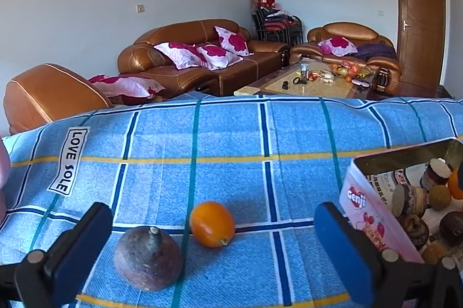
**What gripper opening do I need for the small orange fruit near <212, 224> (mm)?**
Approximately 36 millimetres.

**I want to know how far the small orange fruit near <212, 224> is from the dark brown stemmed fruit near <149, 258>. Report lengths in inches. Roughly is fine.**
It's about 2 inches.

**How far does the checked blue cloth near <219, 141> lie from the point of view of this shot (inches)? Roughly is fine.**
10 inches or so.

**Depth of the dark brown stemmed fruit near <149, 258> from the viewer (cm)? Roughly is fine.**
Looks like 14 centimetres.

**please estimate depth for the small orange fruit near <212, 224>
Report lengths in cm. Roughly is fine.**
The depth is 18 centimetres.

